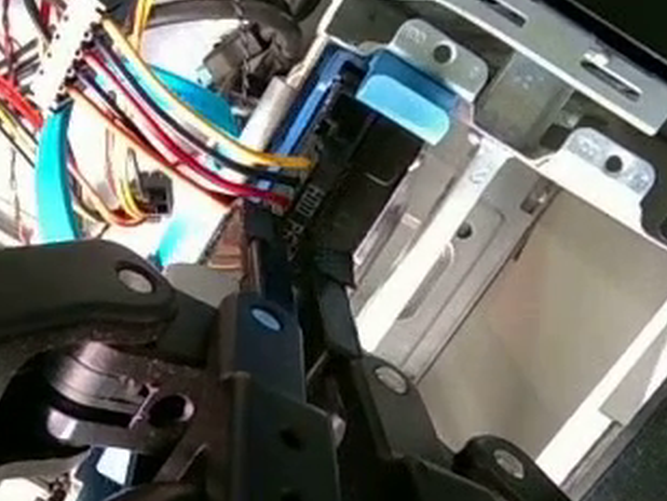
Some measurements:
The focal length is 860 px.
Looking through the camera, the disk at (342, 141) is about 16.2 centimeters away.
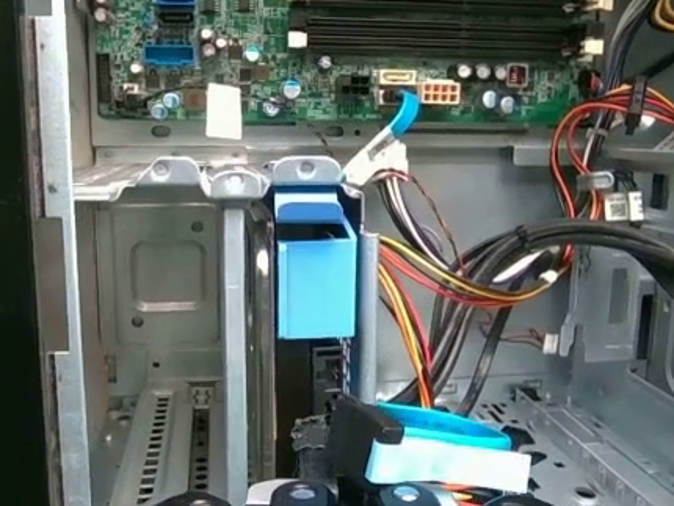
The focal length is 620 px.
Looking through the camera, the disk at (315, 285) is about 16.4 centimeters away.
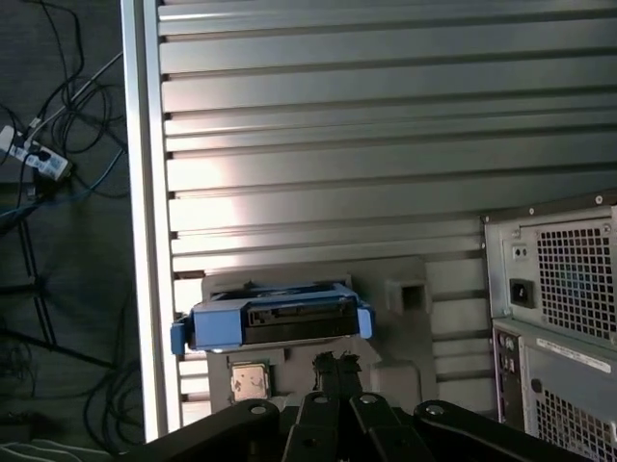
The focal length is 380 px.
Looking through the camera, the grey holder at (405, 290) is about 34.9 centimeters away.
